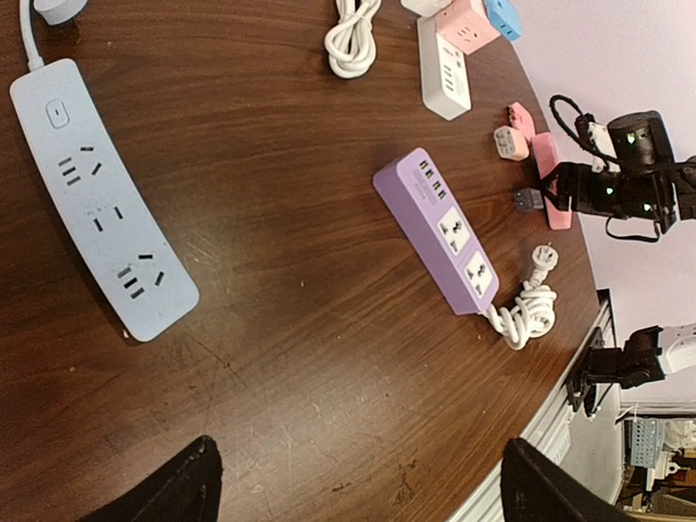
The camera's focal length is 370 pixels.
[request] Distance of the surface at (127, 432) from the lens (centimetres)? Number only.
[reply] 16.9
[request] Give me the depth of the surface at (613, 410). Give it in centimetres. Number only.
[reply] 65.6
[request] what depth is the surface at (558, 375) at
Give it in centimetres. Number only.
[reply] 48.1
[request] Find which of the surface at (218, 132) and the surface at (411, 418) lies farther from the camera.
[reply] surface at (411, 418)
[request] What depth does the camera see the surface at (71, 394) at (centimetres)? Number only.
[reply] 15.3
